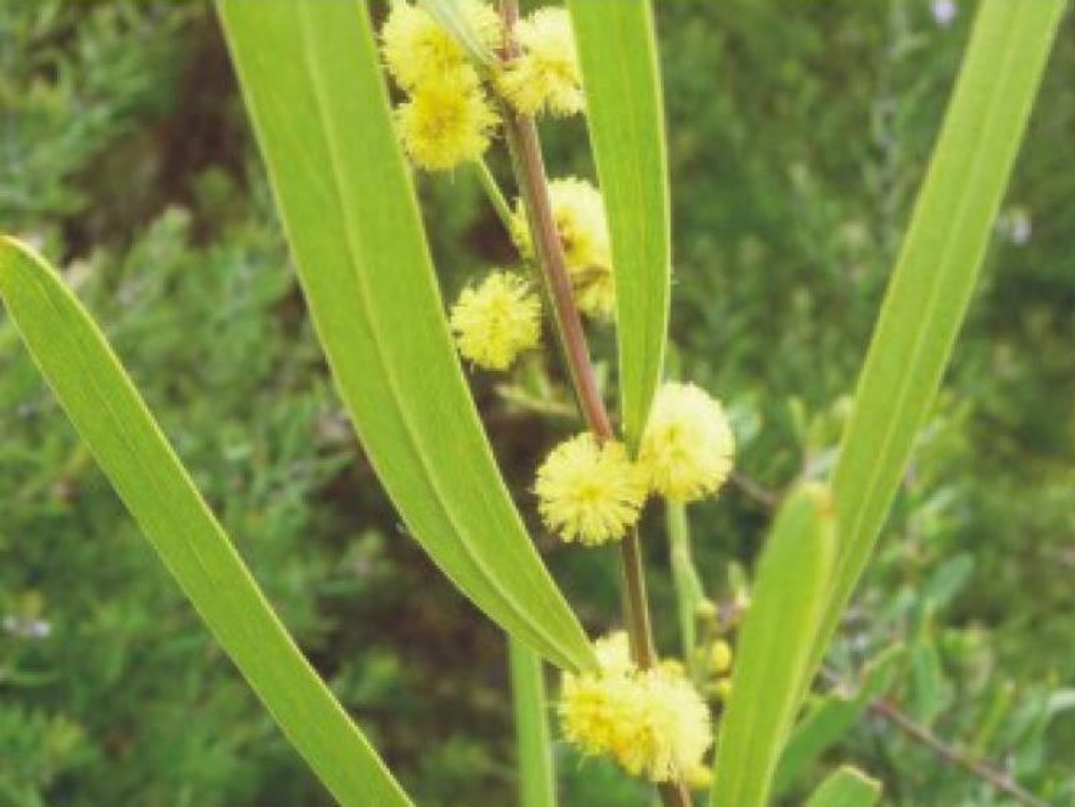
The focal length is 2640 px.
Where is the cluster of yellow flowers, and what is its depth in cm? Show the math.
Pixel: (622, 483)
Edges: (542, 516), (727, 422)
Size in pixels = sqrt((727 - 542)**2 + (516 - 422)**2) = 208 px
Actual size ~ 1.4 cm
Depth = focal length * actual size / size in pixels = 2640 * 1.4 / 208 = 17.8 cm
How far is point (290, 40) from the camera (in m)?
0.15
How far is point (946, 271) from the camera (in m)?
0.16
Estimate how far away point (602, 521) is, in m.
0.18
